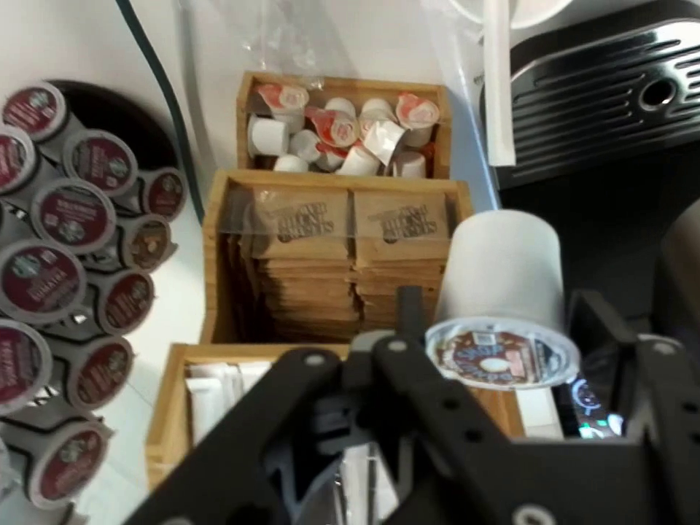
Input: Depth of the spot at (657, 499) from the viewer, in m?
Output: Somewhere near 0.078 meters.
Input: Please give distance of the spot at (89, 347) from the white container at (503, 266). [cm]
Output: Approximately 28.5 centimeters.
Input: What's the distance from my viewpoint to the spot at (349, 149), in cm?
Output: Approximately 45.7 centimeters.
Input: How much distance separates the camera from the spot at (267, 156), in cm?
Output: It's about 44.0 centimeters away.
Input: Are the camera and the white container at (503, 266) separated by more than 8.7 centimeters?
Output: yes
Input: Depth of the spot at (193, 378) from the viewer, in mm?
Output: Looks like 265 millimeters.
